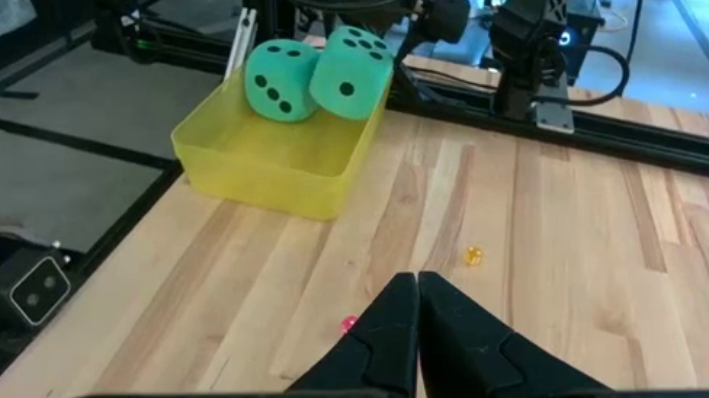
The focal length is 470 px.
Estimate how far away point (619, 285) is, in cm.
47.4
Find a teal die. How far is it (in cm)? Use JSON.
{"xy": [282, 61], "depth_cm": 57.7}
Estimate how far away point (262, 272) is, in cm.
44.5
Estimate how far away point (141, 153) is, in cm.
196.4
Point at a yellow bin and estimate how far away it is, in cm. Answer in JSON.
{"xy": [230, 163], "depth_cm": 47.3}
